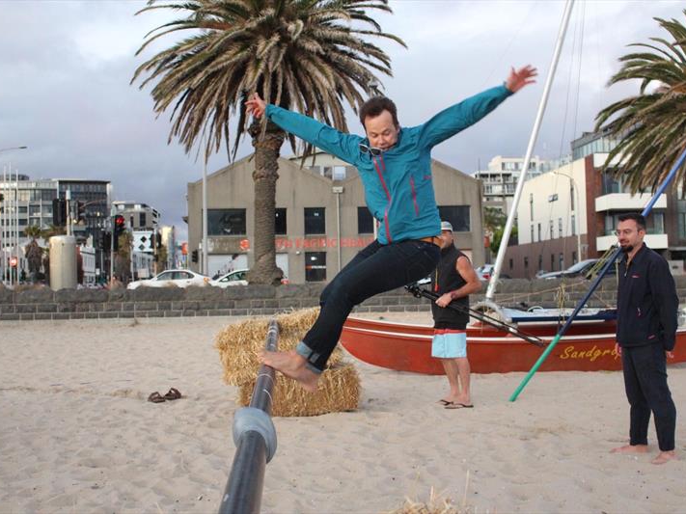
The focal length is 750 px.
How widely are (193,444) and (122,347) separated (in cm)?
921

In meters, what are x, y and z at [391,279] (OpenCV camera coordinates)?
(0.24, 0.11, 3.70)

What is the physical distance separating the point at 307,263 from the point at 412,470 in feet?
168

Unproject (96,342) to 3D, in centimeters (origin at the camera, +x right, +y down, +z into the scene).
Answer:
(-554, 194, 1696)

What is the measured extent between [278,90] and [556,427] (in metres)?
14.9

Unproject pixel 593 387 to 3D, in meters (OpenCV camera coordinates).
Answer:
(3.56, 1.85, 10.54)

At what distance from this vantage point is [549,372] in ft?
38.8

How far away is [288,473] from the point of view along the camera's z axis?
6.28m

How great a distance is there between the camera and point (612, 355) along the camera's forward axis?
1189cm

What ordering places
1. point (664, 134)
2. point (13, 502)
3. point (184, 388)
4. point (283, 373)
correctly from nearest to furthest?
point (283, 373)
point (13, 502)
point (184, 388)
point (664, 134)

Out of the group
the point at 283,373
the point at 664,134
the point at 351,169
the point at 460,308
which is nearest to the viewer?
the point at 283,373

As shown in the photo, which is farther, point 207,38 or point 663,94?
point 663,94

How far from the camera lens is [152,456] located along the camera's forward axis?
6.84 m

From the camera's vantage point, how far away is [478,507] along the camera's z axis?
5.26 meters

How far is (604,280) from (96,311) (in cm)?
1446

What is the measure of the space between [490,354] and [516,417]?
326 cm

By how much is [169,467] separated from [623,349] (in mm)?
4207

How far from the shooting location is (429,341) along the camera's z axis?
1174cm

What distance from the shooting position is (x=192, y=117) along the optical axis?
896 inches

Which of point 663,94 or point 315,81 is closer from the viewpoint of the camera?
point 315,81

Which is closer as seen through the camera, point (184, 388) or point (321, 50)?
point (184, 388)

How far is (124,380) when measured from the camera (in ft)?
38.1

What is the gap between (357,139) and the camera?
13.3 ft
